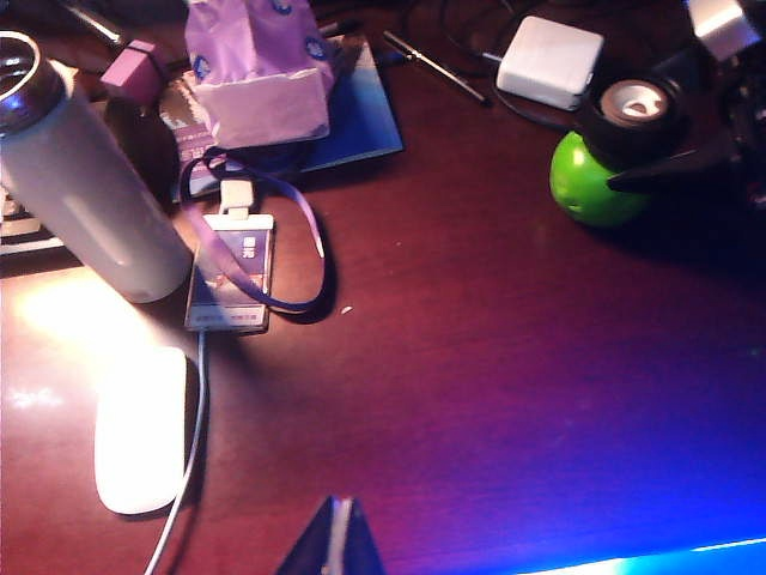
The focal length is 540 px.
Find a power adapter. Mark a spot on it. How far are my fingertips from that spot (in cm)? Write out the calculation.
Where the fingertips would meet: pixel (340, 506), depth ≈ 9.5 cm
Power adapter: pixel (548, 60), depth ≈ 49.4 cm
Ahead = object depth − fingertip depth = 49.4 − 9.5 = 39.9 cm
Right of the fingertips ≈ 15.0 cm
Down from the fingertips ≈ -24.5 cm
Distance = √(ahead² + right² + down²) = √(39.9² + 15.0² + (-24.5)²) = 49.2 cm
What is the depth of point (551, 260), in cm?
43.2
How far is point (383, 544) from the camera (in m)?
0.34
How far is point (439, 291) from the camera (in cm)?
42.4
